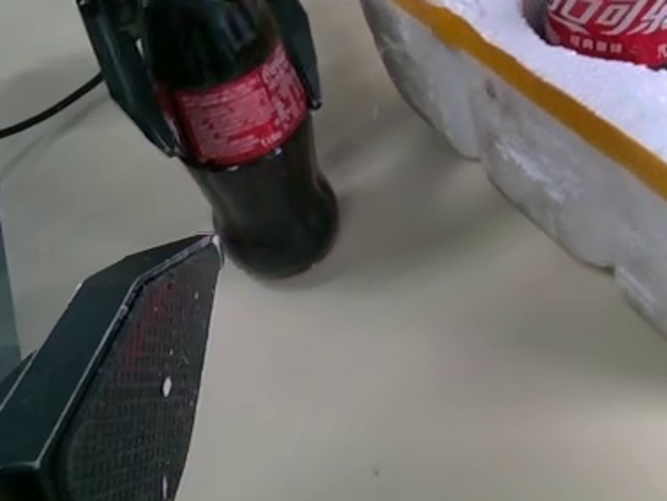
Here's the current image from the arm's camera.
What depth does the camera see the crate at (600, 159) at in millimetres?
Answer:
~204 millimeters
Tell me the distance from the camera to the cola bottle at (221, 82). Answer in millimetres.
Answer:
~231 millimeters
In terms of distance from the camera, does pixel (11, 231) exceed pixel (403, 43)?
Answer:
yes
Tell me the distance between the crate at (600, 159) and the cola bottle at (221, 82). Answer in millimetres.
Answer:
~124 millimeters
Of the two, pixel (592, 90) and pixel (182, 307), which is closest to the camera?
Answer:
pixel (182, 307)
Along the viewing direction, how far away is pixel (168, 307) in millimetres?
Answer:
~83 millimeters
